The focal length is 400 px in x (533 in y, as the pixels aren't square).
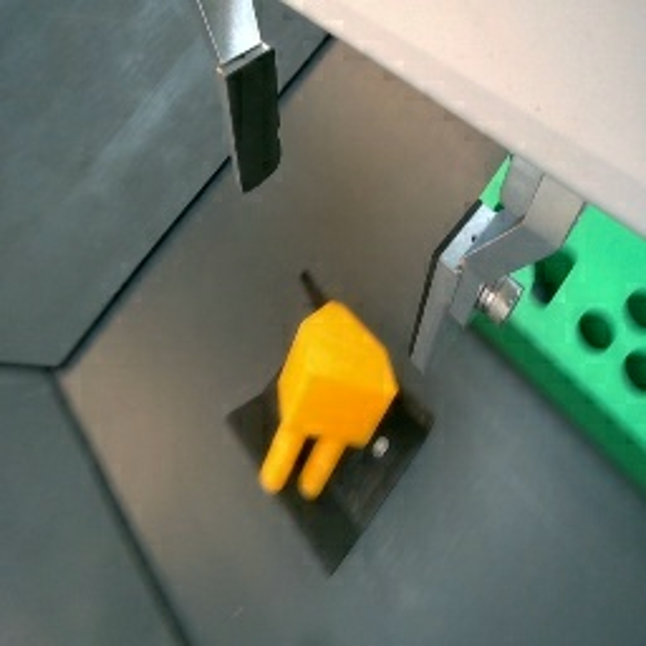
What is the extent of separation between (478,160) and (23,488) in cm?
45.3

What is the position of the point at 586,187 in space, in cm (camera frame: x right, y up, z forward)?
(4.6, 1.7, 6.7)

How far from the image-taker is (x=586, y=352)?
25.9 centimetres

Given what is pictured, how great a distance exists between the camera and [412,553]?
0.972 feet

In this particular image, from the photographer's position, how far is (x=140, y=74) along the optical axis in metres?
0.37

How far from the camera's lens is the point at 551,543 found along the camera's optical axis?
0.917 ft

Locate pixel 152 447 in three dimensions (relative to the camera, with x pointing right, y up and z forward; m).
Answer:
(-0.149, -0.086, 0.358)

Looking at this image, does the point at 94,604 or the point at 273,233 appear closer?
the point at 94,604

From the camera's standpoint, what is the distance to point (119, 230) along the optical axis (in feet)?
1.28

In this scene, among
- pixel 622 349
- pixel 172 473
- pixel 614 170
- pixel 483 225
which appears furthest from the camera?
pixel 172 473

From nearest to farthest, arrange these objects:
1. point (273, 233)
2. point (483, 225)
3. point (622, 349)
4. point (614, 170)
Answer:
point (614, 170) → point (483, 225) → point (622, 349) → point (273, 233)

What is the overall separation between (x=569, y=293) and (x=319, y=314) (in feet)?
0.57

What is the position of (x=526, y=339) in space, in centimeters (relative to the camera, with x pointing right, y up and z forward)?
(14.8, -0.9, 27.6)

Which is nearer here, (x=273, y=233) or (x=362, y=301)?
(x=362, y=301)

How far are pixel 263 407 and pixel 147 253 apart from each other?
18.0 cm

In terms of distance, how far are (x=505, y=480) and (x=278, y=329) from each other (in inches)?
8.16

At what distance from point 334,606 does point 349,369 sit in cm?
15.4

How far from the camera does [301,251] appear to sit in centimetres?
37.5

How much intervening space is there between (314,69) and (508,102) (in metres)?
0.40

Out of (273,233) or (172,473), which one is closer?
(172,473)

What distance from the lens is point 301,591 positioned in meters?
0.31

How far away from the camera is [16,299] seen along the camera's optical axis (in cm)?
37.3

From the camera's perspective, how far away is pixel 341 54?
1.380ft
